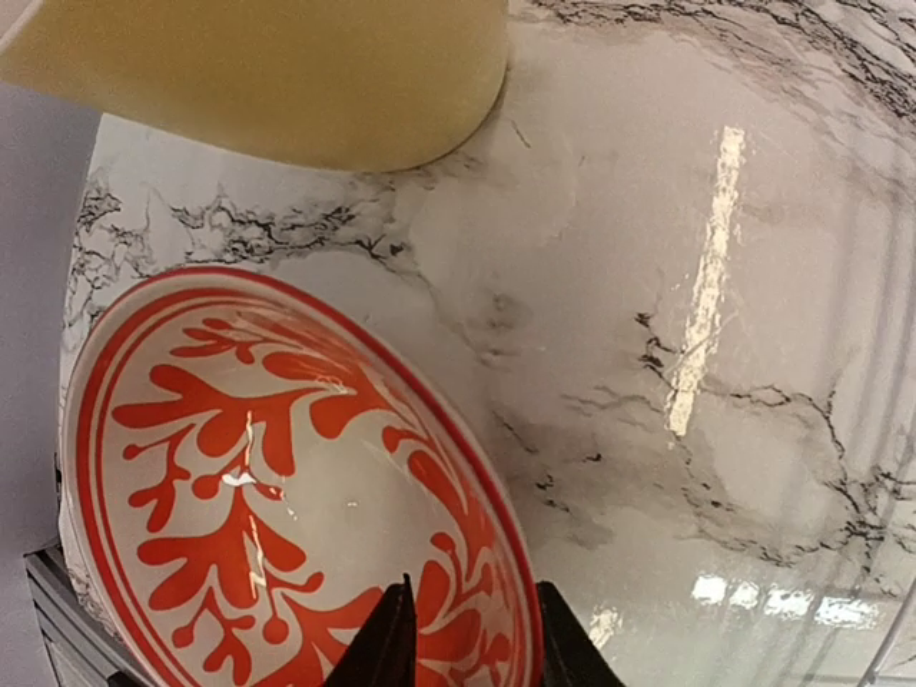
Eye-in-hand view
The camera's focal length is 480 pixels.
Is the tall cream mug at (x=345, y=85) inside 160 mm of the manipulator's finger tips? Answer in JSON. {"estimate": true}
